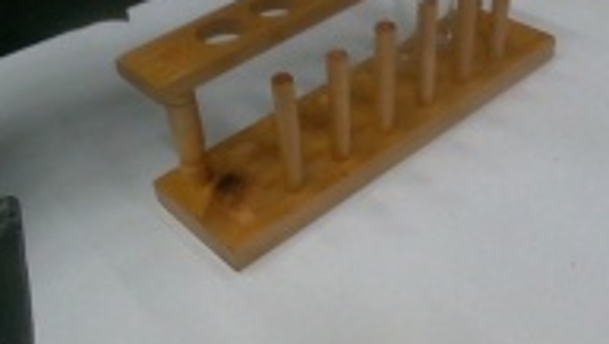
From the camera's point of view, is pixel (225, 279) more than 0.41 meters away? Nope.
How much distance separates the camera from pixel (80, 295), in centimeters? Approx. 30.1 centimeters.
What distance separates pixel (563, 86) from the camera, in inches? Approx. 15.3 inches.
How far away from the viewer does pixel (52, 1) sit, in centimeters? Approx. 31.0 centimeters.
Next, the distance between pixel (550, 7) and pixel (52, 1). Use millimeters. Approx. 317 millimeters.
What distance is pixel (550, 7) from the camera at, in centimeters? Approx. 45.9 centimeters.
